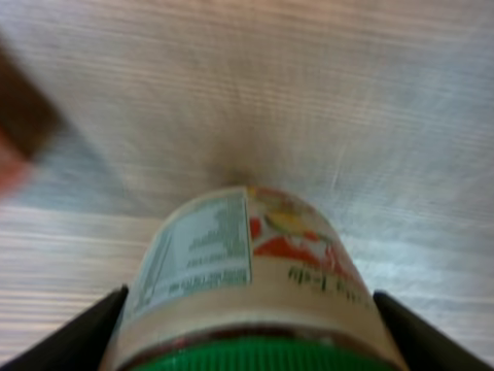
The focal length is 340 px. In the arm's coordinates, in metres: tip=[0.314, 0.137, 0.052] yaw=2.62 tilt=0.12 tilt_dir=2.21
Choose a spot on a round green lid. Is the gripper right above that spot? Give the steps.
Round green lid: at (244, 353)
Going straight down, the gripper lands at: (237, 205)
Offset right in the picture ≈ -0.005 m (measured parallel to the ground, though from here the point appears right of the landing spot)
Offset up in the picture ≈ 0.026 m (measured parallel to the ground, though from here the point appears below the landing spot)
Picture right, in the arm's axes = (cos(yaw), sin(yaw)) = (cos(2.62), sin(2.62)) = (-0.867, 0.498)
Picture up, in the arm's axes = (-sin(yaw), cos(yaw)) = (-0.498, -0.867)
Move = offset right · picture right + offset up · picture up = -0.005 · (-0.867, 0.498) + 0.026 · (-0.498, -0.867) = (-0.009, -0.025) m
Goal = tip + move = (0.314, 0.137) + (-0.009, -0.025) = (0.305, 0.112) m
Distance to move = √((-0.009)² + (-0.025)²) = 0.027 m
Lined up (within 0.02 m)? 0.027 ≥ 0.02, so no
